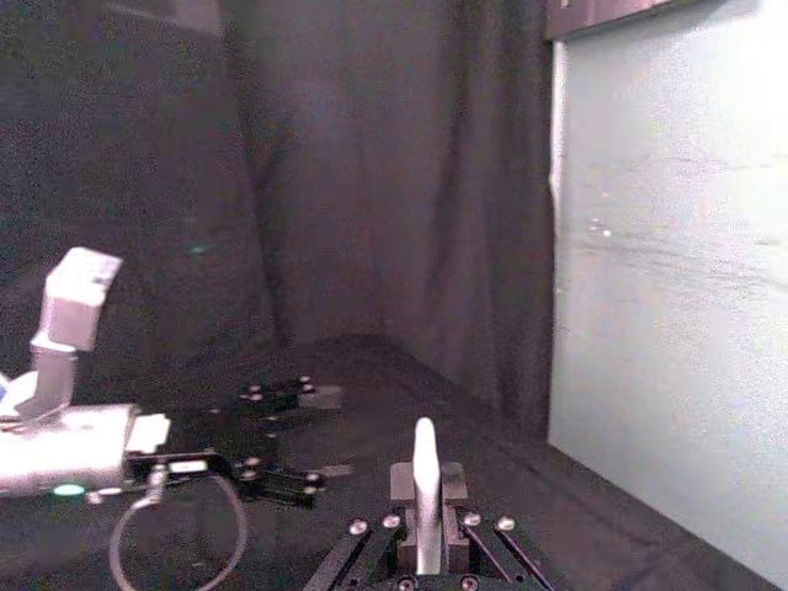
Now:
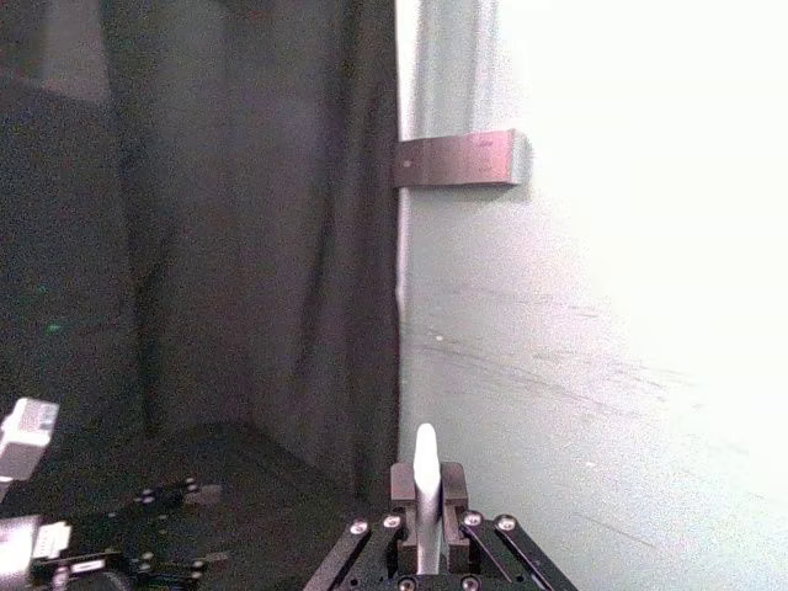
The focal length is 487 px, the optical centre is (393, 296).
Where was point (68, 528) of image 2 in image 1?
[167, 422]
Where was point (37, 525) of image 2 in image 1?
[132, 414]
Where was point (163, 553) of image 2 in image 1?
[271, 460]
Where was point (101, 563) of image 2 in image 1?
[203, 464]
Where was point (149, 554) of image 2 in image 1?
[255, 460]
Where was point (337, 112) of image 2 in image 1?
out of view
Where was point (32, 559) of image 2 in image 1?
[126, 452]
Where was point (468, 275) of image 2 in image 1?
[648, 144]
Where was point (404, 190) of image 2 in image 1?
[559, 43]
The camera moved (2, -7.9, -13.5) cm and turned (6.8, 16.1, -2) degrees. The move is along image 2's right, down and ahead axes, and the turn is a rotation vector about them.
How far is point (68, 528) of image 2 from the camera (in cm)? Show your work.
Match in image 1: (167, 422)
Lens distortion: small
With the camera's turn undone = (167, 422) rotated by (-6.8, -16.1, 2) degrees = (-54, 507)
Shift in x = -54 - 68 = -122 px
Pixels from centre = -54 - 393 = -447 px
Depth = (focal length * move right - pixels from centre * move ahead) / shift = (487 * 2 - (-447) * (-13.5)) / (-122) = (974 - 6034.5) / (-122) = -5060.5 / (-122) = 41.5 cm
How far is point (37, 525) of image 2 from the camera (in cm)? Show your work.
Match in image 1: (132, 414)
Lens distortion: small
With the camera's turn undone = (132, 414) rotated by (-6.8, -16.1, 2) degrees = (-107, 500)
Shift in x = -107 - 37 = -144 px
Pixels from centre = -107 - 393 = -500 px
Depth = (focal length * move right - pixels from centre * move ahead) / shift = (487 * 2 - (-500) * (-13.5)) / (-144) = (974 - 6750) / (-144) = -5776 / (-144) = 40.1 cm
